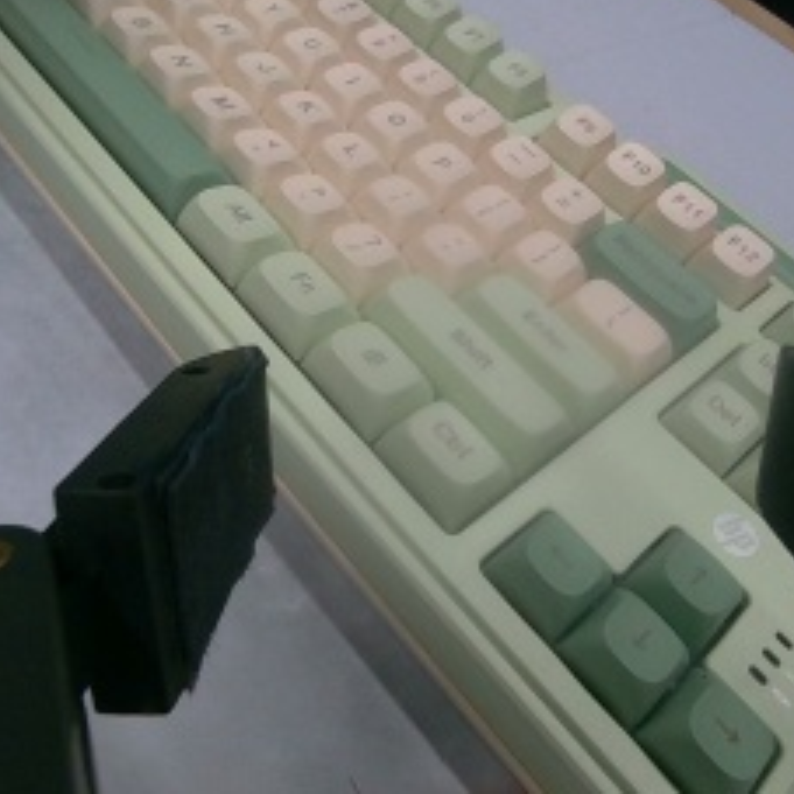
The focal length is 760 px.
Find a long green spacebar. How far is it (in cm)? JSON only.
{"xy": [141, 131], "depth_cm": 17.6}
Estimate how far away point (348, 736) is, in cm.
13.4
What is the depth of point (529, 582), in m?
0.133
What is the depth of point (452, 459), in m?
0.142
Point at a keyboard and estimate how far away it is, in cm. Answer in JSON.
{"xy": [337, 187], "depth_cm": 18.5}
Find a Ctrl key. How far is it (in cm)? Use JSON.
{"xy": [435, 449], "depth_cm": 14.3}
